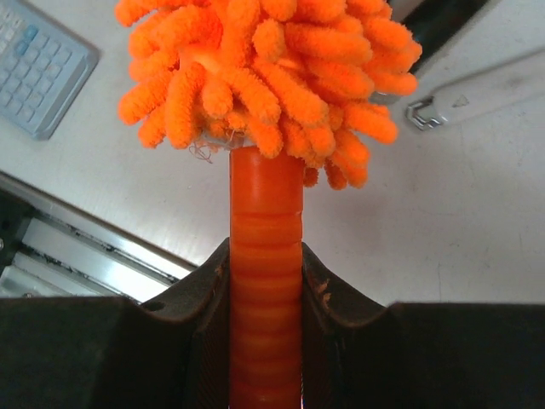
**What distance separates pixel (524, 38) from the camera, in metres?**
0.243 m.

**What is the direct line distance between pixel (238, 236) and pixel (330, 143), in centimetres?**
Around 4.1 cm.

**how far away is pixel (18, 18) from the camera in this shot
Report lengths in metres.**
Estimated at 0.253 m.

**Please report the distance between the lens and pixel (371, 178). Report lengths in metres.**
About 0.250 m from the camera.

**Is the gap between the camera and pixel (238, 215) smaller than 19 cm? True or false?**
true

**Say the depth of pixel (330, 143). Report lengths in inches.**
Its depth is about 3.7 in.

